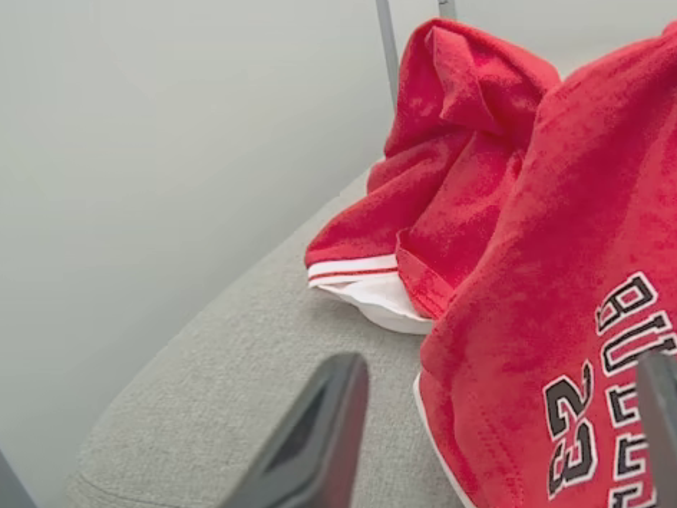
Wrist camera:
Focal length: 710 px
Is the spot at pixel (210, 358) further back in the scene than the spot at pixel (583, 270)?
Yes
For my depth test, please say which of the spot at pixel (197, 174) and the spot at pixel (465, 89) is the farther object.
The spot at pixel (197, 174)
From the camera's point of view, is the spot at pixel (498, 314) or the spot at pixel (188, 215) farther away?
The spot at pixel (188, 215)
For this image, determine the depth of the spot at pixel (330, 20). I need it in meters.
1.222 metres
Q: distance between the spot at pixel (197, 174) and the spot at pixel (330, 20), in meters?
0.454 metres
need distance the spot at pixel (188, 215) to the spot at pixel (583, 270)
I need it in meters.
0.742 metres
